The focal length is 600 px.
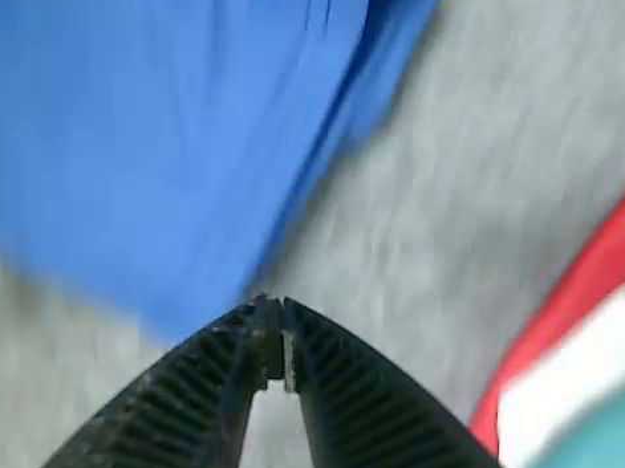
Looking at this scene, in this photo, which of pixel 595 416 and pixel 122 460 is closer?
pixel 122 460

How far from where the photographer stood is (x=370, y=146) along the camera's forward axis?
209 millimetres

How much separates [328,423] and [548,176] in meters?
0.153

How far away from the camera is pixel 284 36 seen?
18.9 centimetres

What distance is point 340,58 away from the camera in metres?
0.179

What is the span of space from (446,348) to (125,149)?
0.451 feet

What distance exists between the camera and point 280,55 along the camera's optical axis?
190 millimetres

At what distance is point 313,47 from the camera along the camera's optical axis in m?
0.185

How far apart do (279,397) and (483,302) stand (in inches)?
3.36

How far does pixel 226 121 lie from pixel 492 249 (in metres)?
0.107

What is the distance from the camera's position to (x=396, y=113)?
8.15 inches

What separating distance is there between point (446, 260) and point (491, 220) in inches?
0.85

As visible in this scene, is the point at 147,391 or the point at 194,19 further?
the point at 194,19

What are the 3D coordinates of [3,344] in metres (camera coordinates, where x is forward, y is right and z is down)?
(0.219, -0.111, 0.039)

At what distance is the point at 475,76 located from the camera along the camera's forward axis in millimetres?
206

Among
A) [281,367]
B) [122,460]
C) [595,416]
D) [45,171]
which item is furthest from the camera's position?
[45,171]

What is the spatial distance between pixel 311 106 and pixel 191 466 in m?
0.125

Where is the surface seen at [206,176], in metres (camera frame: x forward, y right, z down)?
(0.207, -0.036, -0.020)

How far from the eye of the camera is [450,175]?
214 mm

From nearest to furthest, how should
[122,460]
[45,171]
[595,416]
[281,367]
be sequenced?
1. [122,460]
2. [281,367]
3. [595,416]
4. [45,171]

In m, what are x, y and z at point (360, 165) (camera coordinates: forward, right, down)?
(0.211, 0.017, -0.024)

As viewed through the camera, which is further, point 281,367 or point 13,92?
point 13,92

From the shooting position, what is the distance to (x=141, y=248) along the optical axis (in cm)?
21.2
